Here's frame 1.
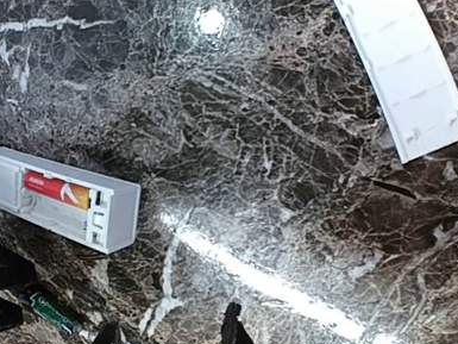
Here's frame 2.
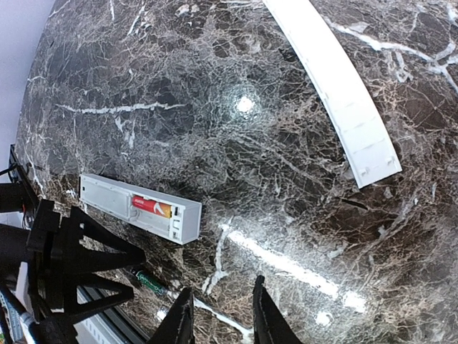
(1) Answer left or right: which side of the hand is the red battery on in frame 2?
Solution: left
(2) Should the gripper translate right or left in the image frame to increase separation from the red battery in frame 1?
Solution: right
